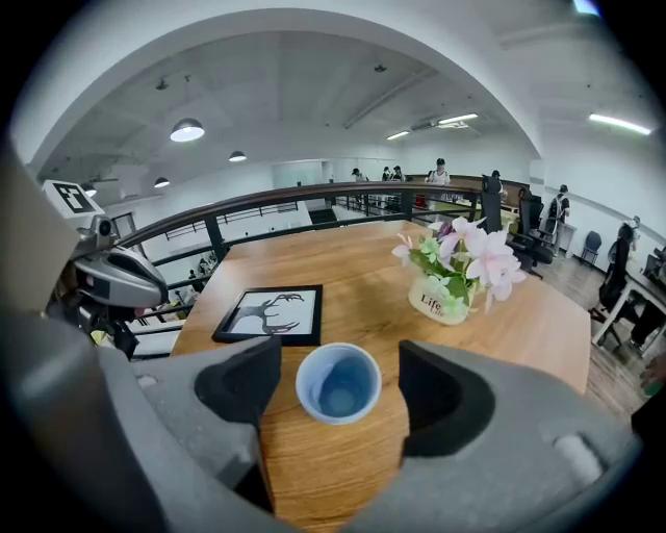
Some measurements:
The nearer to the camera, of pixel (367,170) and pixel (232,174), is pixel (232,174).
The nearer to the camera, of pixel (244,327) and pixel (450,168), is pixel (244,327).
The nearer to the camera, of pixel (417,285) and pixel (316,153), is pixel (417,285).
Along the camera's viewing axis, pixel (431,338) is 0.7 ft out.
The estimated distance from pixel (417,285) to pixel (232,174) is 19.6 ft.
